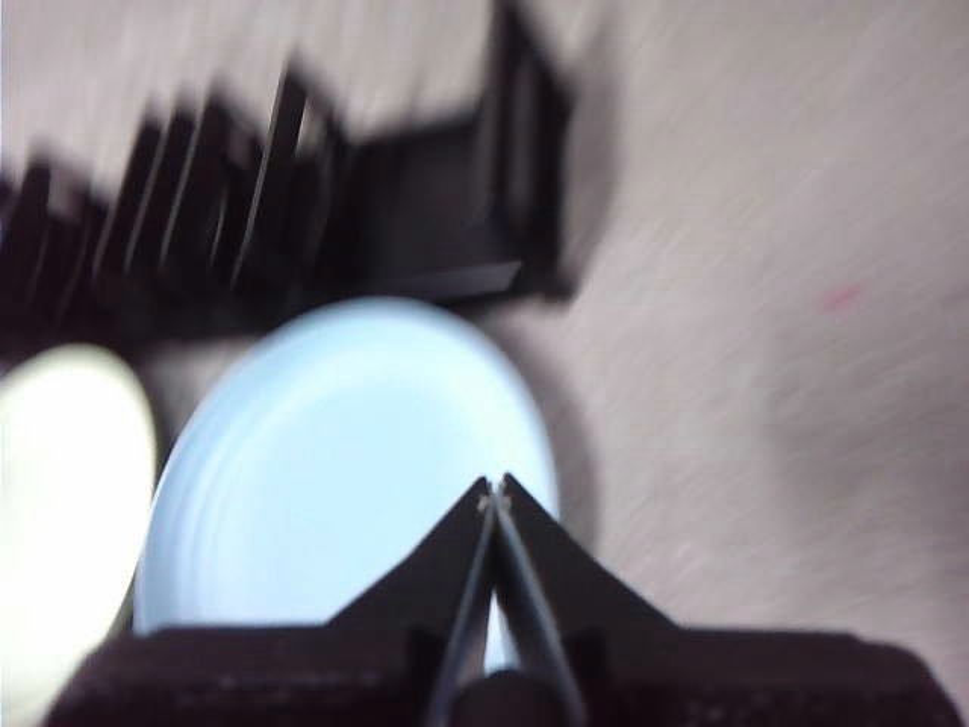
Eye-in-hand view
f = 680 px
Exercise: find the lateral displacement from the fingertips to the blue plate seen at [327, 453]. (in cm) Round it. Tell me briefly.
8 cm left or so.
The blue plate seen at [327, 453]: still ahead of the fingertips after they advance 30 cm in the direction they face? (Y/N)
N.
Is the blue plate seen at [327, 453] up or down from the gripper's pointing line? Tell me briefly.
It's down.
